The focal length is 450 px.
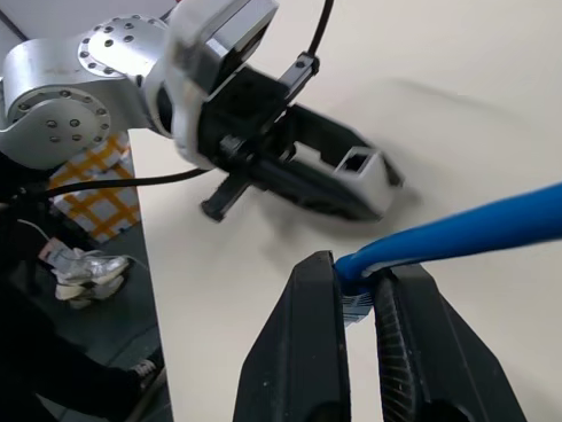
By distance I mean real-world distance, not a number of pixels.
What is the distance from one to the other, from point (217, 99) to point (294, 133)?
5.1 centimetres

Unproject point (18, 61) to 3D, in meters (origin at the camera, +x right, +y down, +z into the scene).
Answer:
(-0.149, -0.085, 0.267)

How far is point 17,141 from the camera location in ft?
0.892

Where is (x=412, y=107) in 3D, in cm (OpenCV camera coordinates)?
(9.0, -7.0, 30.5)

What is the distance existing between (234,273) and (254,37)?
143mm

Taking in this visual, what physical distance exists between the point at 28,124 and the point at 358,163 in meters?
0.188

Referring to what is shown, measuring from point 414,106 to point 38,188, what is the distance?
0.895ft

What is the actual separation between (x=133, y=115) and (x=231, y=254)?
0.105 m

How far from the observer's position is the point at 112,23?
0.278 m

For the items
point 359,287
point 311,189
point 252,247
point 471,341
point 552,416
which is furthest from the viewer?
point 252,247

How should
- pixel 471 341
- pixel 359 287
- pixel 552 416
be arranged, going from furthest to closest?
1. pixel 552 416
2. pixel 359 287
3. pixel 471 341

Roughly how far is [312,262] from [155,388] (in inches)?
50.65

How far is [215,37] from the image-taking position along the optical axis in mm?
181

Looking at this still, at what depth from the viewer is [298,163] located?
22.6 cm

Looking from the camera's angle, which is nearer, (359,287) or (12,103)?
(359,287)

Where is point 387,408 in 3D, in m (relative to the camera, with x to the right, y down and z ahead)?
(0.017, 0.031, 0.070)

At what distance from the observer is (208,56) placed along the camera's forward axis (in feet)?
0.614

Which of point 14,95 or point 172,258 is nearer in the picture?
point 14,95

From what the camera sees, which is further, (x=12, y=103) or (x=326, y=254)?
(x=12, y=103)

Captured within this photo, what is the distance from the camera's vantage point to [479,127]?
256 millimetres

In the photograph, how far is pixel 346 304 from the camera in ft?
0.310

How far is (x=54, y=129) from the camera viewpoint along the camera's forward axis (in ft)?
0.891

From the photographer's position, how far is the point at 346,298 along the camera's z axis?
9.1 cm
